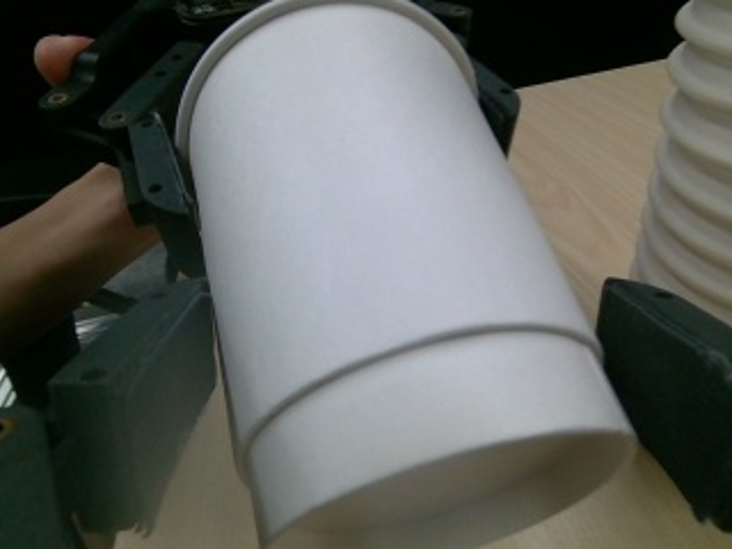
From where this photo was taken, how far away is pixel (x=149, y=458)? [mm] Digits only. 83
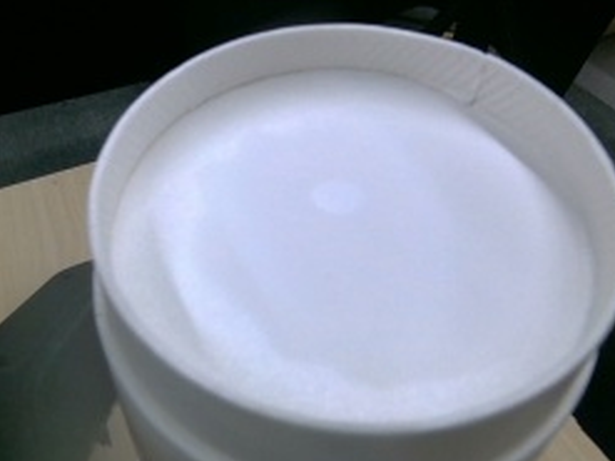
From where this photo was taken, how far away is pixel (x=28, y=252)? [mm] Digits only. 460
